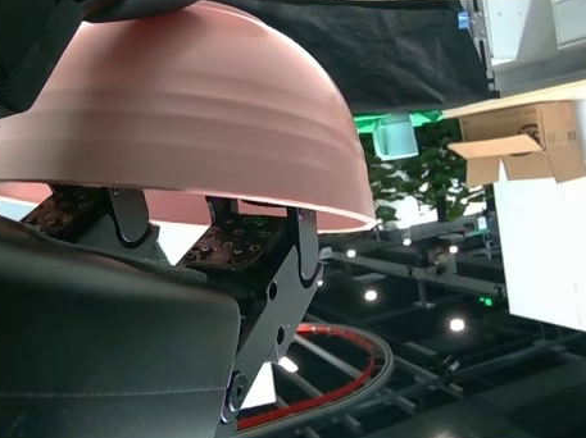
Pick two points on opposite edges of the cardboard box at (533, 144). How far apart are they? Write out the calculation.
Actual size ~ 41.5 cm
Opposite edges: (465, 157), (579, 137)
Size in the image = sqrt((579 - 465)**2 + (157 - 137)**2) = 116 px
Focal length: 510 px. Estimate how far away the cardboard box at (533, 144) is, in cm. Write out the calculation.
Distance from the camera = focal length * actual size / size in the image = 510 * 41.5 / 116 = 182.5 cm
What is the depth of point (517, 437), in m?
3.12
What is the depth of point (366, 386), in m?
4.19
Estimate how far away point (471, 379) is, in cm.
400.5
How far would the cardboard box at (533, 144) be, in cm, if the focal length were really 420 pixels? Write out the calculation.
Distance from the camera = focal length * actual size / size in the image = 420 * 41.5 / 116 = 150.3 cm
